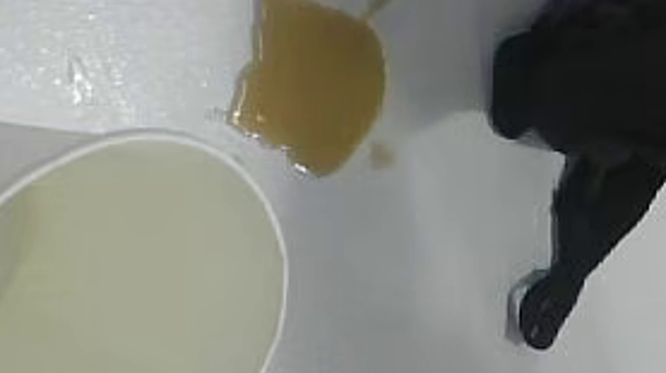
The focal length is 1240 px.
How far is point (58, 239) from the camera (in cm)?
26.0
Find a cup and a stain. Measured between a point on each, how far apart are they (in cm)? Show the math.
Cup: pixel (87, 280), depth ≈ 25.2 cm
Stain: pixel (311, 83), depth ≈ 33.3 cm
Difference across the image ≈ 6.0 cm
Depth difference = 33.3 - 25.2 = 8.1 cm
Total distance = √(difference across the image² + depth difference²) = √(6.0² + 8.1²) = 10.1 cm
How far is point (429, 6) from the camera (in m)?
0.363
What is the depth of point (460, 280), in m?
0.397
